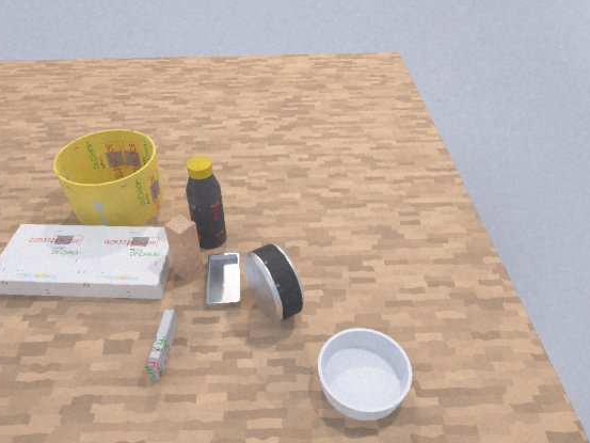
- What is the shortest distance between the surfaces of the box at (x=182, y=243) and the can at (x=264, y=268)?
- About 6.3 cm.
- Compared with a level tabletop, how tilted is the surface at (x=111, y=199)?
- About 87 degrees.
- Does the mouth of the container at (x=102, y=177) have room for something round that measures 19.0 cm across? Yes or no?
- No.
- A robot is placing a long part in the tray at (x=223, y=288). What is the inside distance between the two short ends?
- About 7.7 cm.
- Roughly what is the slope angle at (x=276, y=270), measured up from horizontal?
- About 23 degrees.
